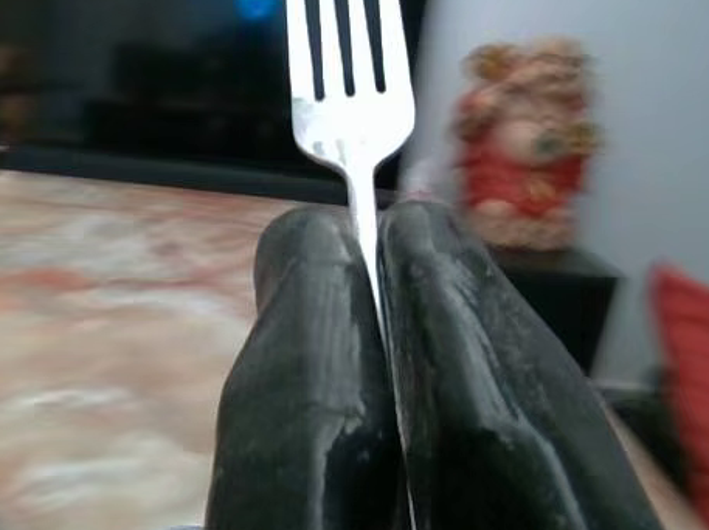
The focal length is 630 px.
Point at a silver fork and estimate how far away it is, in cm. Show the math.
Pixel: (346, 132)
Endpoints: (293, 127), (414, 120)
Size in the image = √((414 − 293)² + (127 − 120)²) = 121 px
True size ≈ 2.3 cm
Depth = focal length × true size / size in the image = 630 × 2.3 / 121 = 12.0 cm
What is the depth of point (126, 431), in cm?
34.7
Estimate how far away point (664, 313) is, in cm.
89.8
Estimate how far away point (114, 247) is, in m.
0.635
